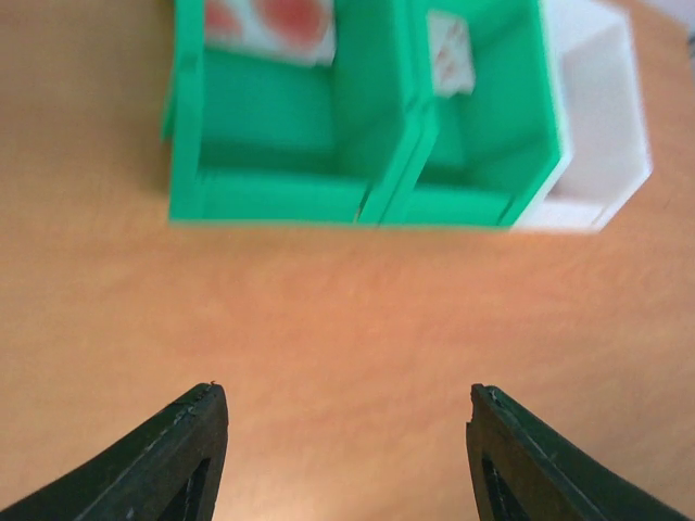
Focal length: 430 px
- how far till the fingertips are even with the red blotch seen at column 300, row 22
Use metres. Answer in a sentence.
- Along the gripper's pointing direction, the red blotch seen at column 300, row 22 lies ahead of the fingertips by 0.237 metres.
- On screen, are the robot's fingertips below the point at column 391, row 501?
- No.
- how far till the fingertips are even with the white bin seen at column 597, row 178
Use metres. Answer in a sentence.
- Along the gripper's pointing direction, the white bin seen at column 597, row 178 lies ahead of the fingertips by 0.297 metres.
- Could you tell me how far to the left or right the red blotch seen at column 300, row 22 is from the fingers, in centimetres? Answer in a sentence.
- I need to move sideways to line up with the red blotch seen at column 300, row 22, and the move is 3.2 centimetres left.
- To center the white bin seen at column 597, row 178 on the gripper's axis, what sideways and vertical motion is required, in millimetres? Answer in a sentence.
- In the tool frame, pointing the fingers straight at the white bin seen at column 597, row 178 calls for a shift of 218 millimetres right and 28 millimetres down.
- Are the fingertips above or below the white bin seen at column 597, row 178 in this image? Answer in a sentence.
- The fingertips appear below the white bin seen at column 597, row 178 in the image.
